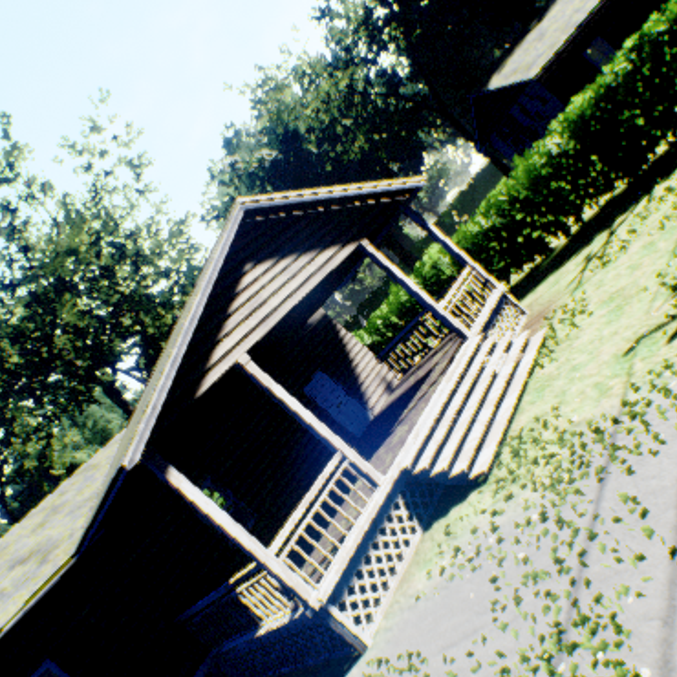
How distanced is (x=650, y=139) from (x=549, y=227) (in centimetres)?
350

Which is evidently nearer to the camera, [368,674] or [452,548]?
[368,674]

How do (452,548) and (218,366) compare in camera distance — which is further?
(218,366)

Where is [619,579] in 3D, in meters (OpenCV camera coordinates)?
(2.56, 2.21, 5.34)

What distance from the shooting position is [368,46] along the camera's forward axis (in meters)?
45.3

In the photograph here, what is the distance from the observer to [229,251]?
11.7 m

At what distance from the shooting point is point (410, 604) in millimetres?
8542

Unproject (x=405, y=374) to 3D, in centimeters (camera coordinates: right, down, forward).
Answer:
(213, 119, 1896)

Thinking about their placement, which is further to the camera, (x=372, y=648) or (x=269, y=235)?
(x=269, y=235)

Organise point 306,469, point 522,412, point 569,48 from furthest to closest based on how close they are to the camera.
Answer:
point 569,48 > point 306,469 > point 522,412

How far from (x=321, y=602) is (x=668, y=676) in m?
5.39

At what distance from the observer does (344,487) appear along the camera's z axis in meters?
13.6

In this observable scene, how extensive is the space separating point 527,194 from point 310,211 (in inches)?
347

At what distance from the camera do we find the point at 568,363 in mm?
10553

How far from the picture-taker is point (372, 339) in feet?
78.1

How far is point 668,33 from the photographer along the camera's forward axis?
1441cm

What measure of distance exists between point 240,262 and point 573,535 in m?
7.88

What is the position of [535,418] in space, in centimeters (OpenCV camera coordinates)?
(325, 134, 975)

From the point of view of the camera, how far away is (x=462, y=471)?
986 centimetres

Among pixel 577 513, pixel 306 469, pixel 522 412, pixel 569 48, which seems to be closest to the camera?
pixel 577 513

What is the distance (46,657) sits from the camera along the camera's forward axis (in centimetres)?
1071

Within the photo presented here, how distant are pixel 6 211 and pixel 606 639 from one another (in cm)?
3869

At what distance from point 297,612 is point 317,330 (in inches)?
423
